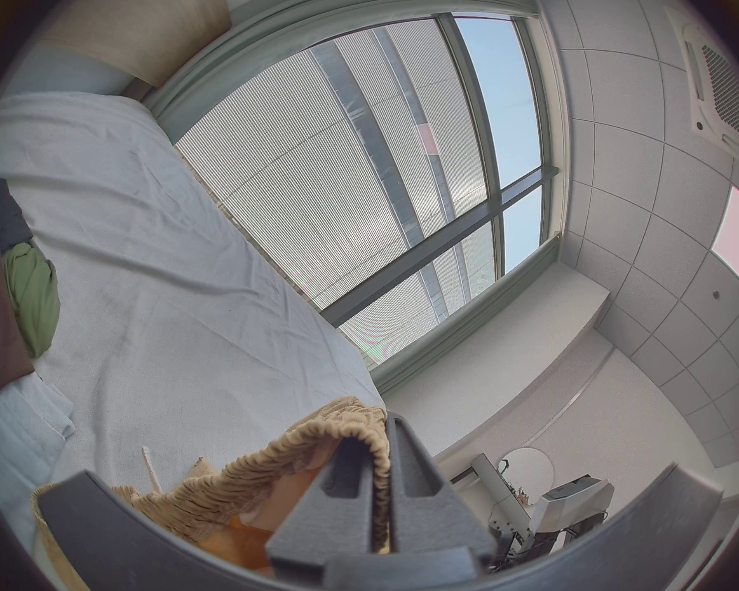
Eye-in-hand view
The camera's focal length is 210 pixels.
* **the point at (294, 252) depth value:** 119 centimeters
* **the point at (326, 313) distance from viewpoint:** 149 centimeters
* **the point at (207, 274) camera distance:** 48 centimeters
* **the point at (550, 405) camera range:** 181 centimeters
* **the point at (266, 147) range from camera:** 85 centimeters
